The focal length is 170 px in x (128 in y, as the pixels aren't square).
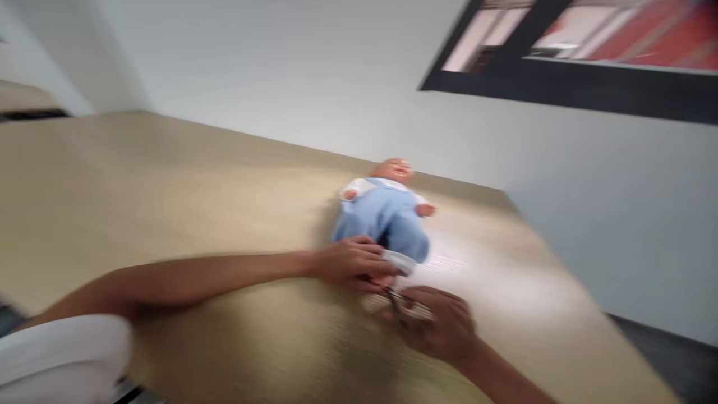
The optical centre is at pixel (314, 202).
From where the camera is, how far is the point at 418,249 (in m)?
0.281

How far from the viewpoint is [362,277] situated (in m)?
0.259

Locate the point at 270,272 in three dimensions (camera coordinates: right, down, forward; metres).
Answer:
(-0.062, 0.132, 0.246)

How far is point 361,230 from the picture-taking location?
30.4cm

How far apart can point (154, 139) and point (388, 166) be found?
2.708 feet

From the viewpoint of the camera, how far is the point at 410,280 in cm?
63.2

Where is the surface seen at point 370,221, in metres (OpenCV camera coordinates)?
(0.101, 0.047, 0.311)

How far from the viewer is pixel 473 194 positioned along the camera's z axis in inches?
23.71

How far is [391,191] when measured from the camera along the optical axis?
1.274ft

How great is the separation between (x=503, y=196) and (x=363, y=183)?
56.7 centimetres

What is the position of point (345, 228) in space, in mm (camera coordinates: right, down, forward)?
(55, 64, 313)

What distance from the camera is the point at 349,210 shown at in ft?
1.094

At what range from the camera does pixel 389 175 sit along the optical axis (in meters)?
0.466

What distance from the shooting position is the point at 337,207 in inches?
16.59
